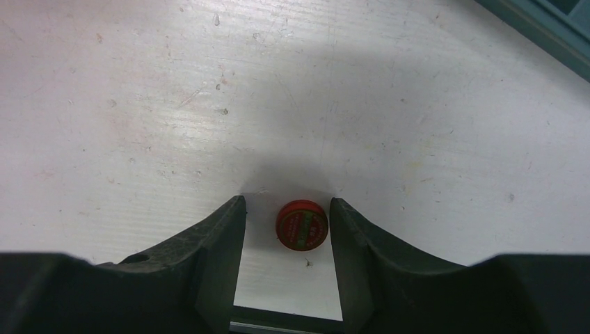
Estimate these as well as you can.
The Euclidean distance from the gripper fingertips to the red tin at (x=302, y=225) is 1.3 cm.
